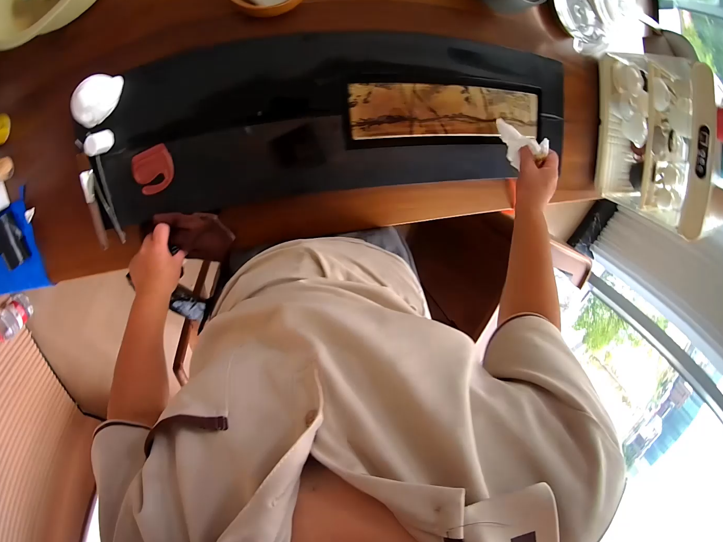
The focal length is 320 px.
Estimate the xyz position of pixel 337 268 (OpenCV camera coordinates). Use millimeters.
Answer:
(-29, -4, 385)

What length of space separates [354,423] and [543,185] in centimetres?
43.6

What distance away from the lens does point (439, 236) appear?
1.35m

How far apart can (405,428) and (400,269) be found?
34.5 cm

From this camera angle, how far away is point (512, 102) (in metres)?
0.49

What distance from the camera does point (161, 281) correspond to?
405 millimetres

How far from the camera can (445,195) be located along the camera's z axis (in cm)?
58.3

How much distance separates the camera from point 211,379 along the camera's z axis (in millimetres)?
216

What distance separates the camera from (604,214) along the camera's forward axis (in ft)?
5.84

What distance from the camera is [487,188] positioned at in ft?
1.99

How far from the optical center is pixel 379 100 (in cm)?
44.3

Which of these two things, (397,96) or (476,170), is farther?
(476,170)

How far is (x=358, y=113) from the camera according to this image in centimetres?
44.6

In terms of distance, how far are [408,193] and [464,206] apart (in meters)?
0.14

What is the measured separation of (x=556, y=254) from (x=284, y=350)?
0.98m

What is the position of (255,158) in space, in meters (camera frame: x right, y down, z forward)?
(-0.160, -0.172, 0.450)

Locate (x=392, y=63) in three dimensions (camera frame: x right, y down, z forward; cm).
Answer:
(5.3, -31.8, 42.0)

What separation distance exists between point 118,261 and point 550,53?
37.67 inches

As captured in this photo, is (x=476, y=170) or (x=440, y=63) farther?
(x=476, y=170)

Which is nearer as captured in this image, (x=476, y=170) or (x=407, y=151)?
(x=407, y=151)

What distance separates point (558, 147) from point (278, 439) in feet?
2.36
